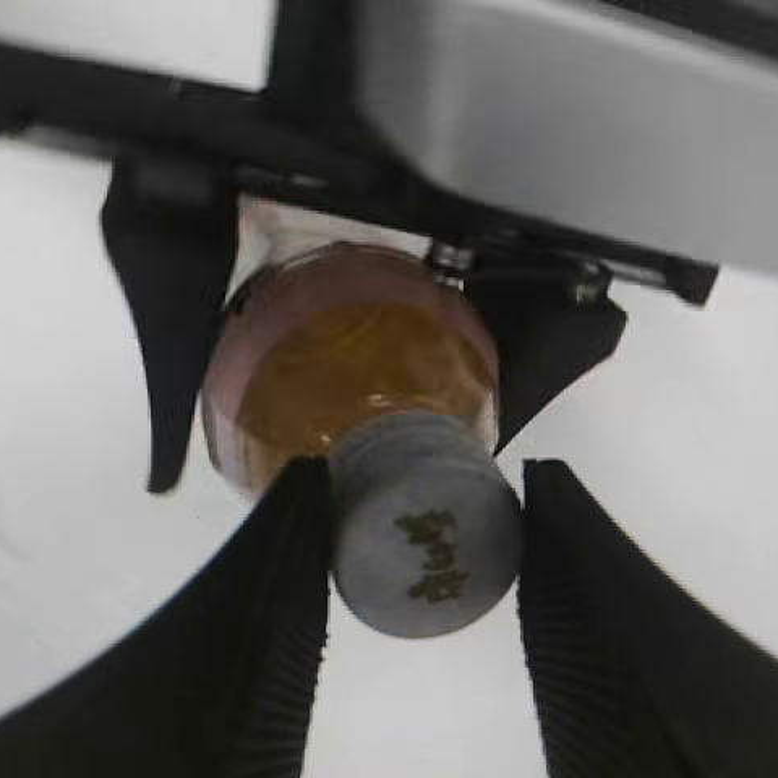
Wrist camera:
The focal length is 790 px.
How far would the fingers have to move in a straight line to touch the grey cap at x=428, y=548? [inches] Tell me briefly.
0.4 inches in a straight line.
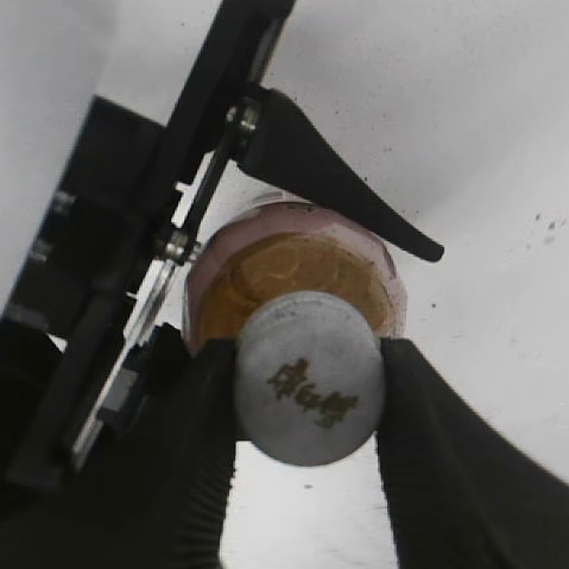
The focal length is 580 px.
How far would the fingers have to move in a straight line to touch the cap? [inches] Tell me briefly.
0.6 inches in a straight line.
